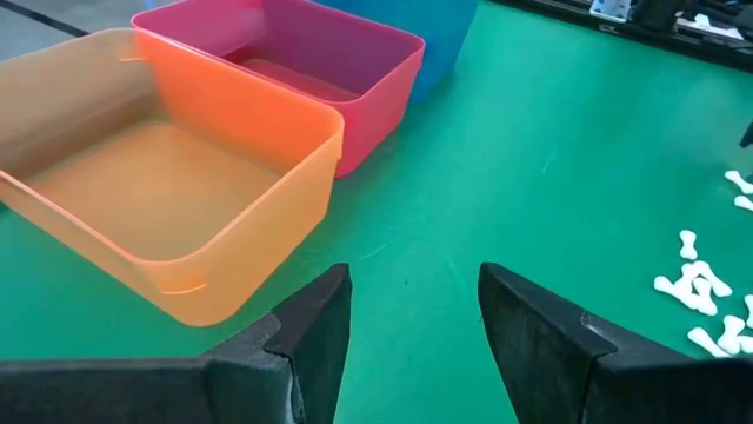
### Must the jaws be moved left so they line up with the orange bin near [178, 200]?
yes

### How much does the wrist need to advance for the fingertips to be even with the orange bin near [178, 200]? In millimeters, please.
About 135 millimeters, forward only.

